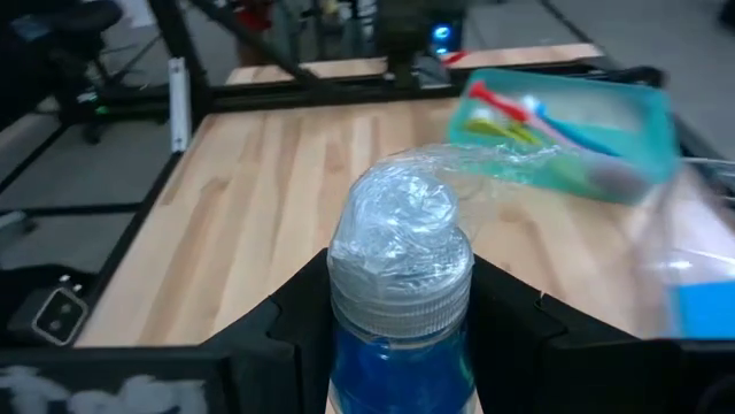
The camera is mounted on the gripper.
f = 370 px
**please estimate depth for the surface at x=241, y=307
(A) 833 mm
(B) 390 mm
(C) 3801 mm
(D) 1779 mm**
(B) 390 mm

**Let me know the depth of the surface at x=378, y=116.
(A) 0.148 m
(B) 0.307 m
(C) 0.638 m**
(C) 0.638 m

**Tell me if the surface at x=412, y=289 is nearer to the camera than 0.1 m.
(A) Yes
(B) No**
(A) Yes

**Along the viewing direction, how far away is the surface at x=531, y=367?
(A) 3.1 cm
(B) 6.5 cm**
(B) 6.5 cm

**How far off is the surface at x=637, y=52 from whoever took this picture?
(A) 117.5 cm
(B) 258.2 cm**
(B) 258.2 cm

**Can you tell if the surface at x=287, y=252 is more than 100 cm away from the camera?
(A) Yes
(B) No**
(B) No

